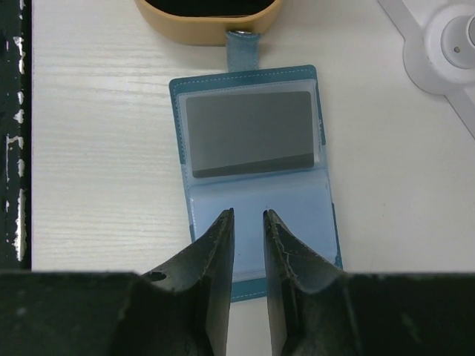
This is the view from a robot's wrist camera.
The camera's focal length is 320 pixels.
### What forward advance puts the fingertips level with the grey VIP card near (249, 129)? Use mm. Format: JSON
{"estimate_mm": 82}

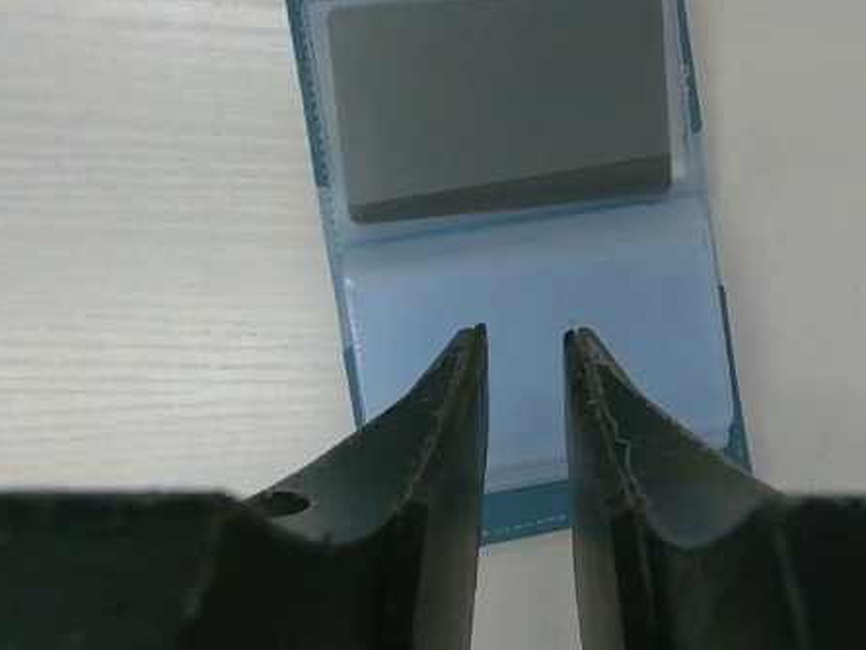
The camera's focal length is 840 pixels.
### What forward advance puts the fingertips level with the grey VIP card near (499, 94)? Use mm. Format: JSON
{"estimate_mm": 84}

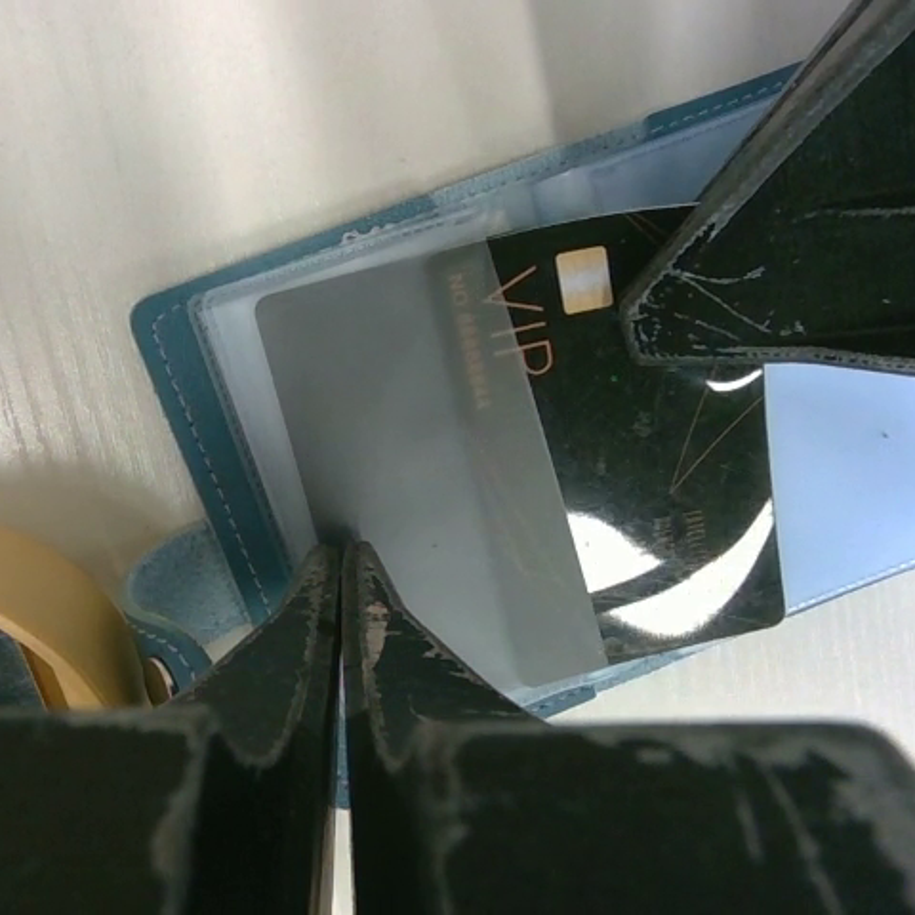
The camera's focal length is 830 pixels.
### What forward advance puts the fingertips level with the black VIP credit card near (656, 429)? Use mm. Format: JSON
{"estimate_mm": 20}

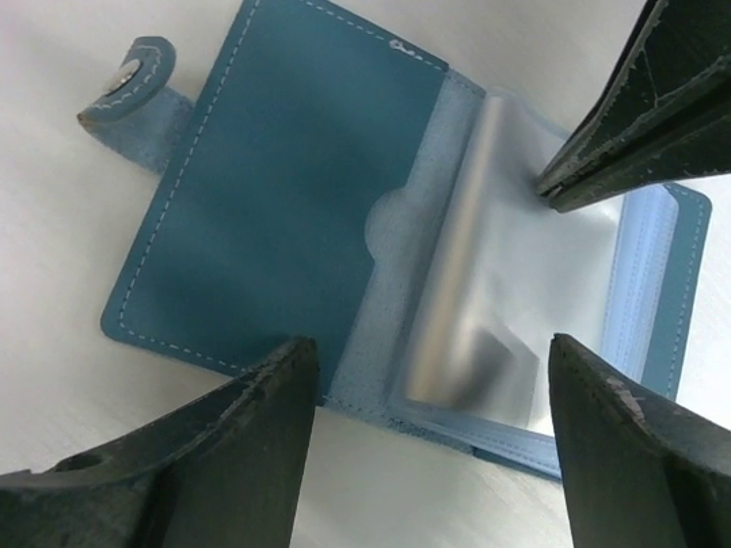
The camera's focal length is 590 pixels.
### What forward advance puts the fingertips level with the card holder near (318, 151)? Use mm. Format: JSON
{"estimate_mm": 51}

